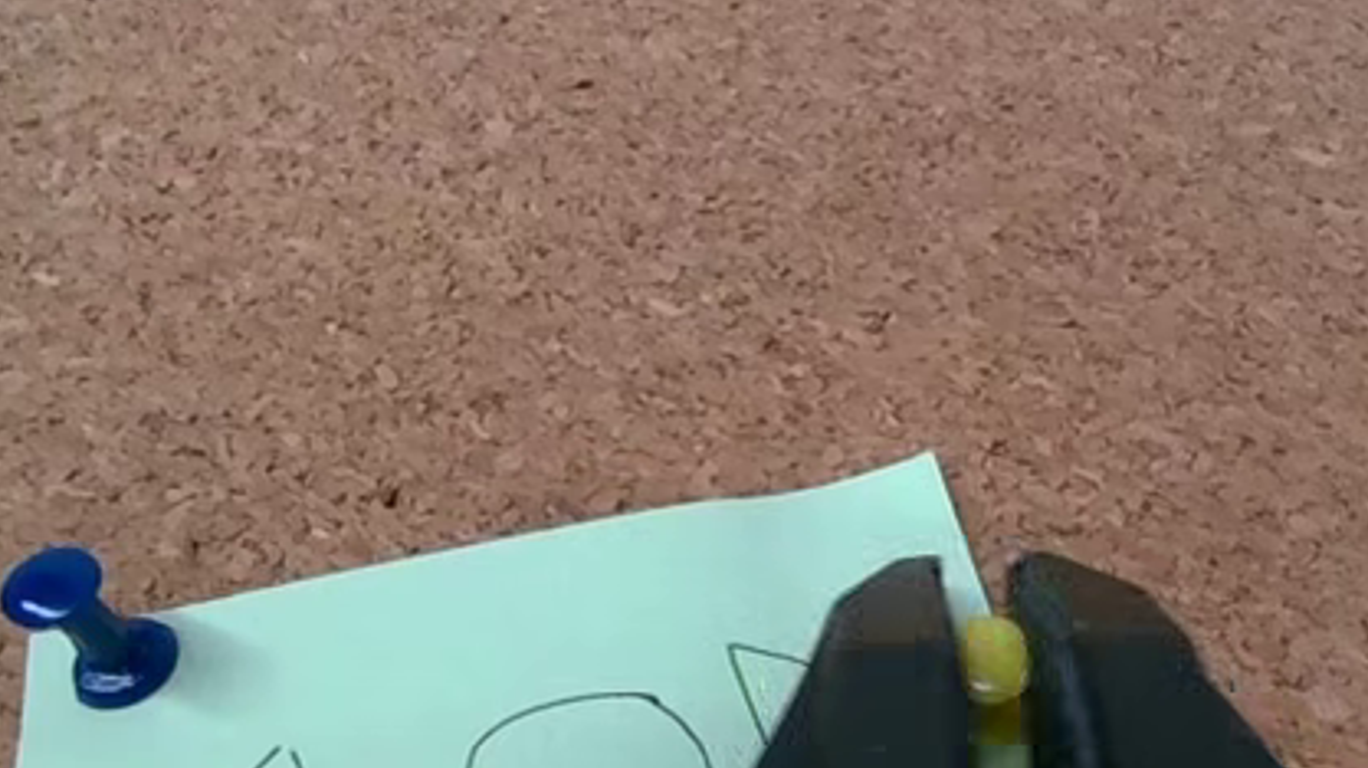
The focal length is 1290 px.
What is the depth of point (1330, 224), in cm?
14.1
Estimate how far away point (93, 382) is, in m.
0.12
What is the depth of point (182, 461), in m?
0.11
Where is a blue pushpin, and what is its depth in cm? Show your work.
Location: (50, 595)
Edges: (22, 562), (152, 692)
Size in pixels = √((152 − 22)² + (692 − 562)²) = 184 px
True size ≈ 1.4 cm
Distance = focal length × true size / size in pixels = 1290 × 1.4 / 184 = 9.8 cm
